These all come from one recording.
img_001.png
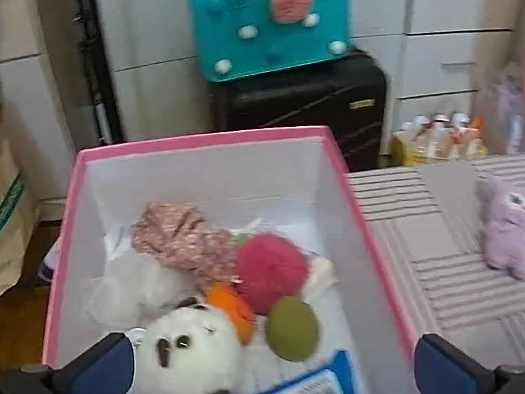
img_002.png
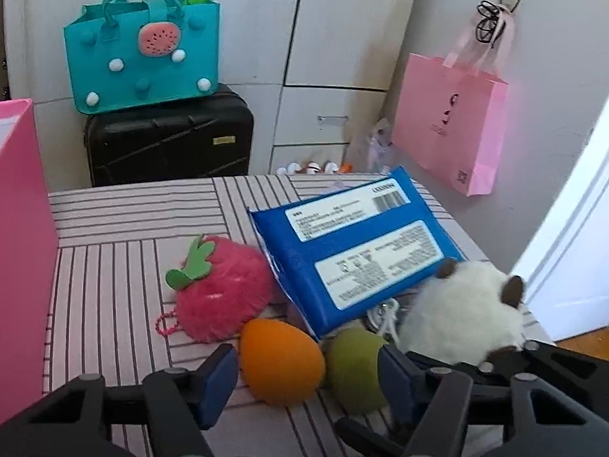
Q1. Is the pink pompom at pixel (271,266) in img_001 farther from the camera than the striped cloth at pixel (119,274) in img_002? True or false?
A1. true

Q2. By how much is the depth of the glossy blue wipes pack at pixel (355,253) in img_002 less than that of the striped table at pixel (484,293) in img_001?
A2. 19.0 cm

